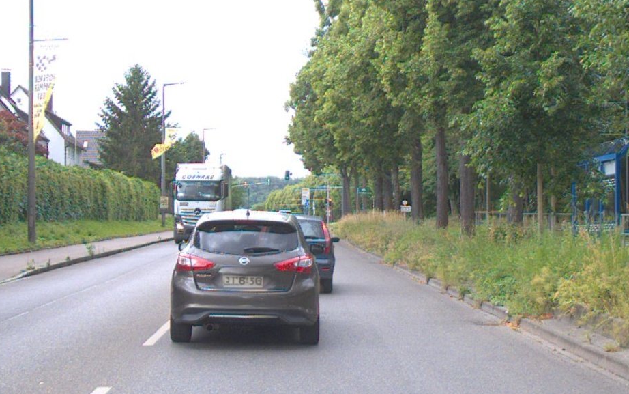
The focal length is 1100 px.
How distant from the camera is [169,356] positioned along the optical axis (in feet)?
39.2

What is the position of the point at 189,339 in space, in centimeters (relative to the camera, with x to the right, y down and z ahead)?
(-144, 158, 1273)

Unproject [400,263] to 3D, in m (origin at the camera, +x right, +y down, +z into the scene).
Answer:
(2.58, 1.91, 33.04)

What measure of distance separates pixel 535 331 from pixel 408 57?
18.4 metres

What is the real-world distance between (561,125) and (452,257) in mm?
3897

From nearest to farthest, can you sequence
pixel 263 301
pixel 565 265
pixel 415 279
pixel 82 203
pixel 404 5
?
1. pixel 263 301
2. pixel 565 265
3. pixel 415 279
4. pixel 404 5
5. pixel 82 203

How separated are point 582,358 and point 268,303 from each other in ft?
11.6

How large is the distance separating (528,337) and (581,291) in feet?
2.89

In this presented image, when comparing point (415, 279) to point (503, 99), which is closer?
point (503, 99)

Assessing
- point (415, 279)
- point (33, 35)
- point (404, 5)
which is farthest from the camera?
point (33, 35)

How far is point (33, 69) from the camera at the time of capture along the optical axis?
41258 mm

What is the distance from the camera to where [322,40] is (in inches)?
2168

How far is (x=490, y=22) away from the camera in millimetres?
28771

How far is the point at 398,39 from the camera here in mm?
33040

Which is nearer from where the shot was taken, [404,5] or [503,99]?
[503,99]

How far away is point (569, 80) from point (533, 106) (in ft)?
3.07

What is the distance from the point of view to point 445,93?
1161 inches

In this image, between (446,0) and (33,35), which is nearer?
(446,0)

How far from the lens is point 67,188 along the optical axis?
5661 cm

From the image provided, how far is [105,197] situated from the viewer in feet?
219

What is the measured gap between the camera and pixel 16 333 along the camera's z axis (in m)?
14.5

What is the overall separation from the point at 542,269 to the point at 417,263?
512 inches

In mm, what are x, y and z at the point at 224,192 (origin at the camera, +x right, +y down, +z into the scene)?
(-4623, -202, 56663)
